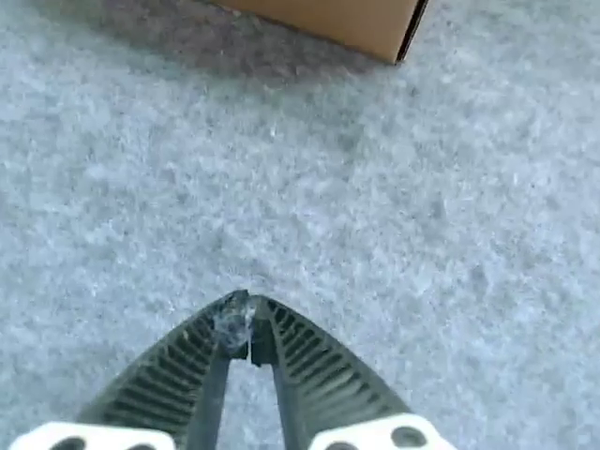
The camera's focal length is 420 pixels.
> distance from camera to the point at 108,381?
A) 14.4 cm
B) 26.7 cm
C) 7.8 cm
A) 14.4 cm
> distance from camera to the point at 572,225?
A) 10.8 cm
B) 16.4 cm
B) 16.4 cm
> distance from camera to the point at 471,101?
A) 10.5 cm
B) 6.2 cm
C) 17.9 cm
C) 17.9 cm
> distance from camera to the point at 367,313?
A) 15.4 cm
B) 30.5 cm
A) 15.4 cm
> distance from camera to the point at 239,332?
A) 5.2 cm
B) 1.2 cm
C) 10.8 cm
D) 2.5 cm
C) 10.8 cm
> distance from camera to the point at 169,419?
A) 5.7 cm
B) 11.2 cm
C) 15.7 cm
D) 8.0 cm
D) 8.0 cm
